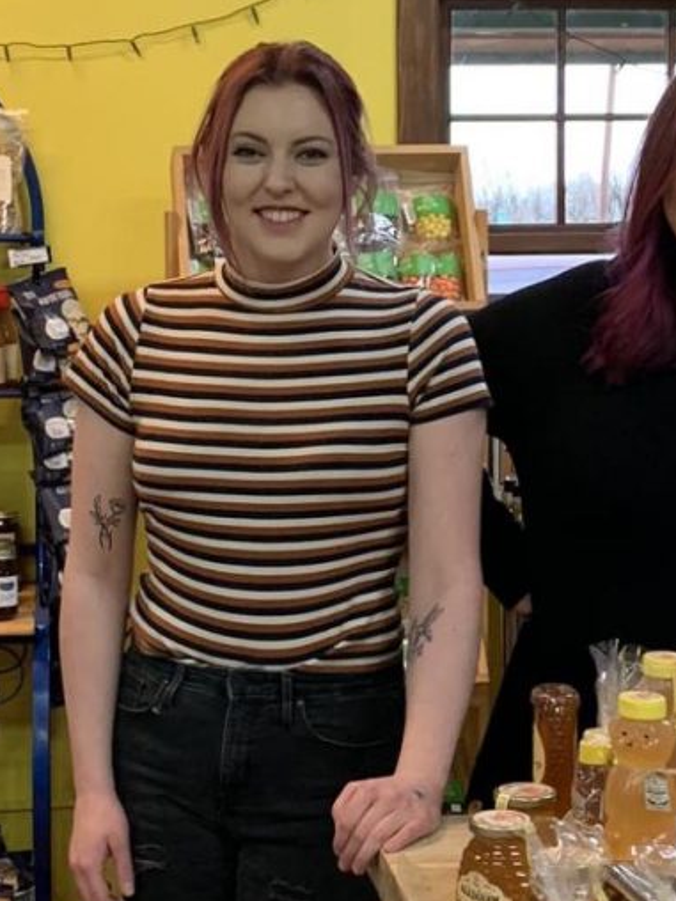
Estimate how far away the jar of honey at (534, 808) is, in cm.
143.7
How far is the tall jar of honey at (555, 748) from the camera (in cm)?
153.7
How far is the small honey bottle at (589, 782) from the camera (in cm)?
140.6
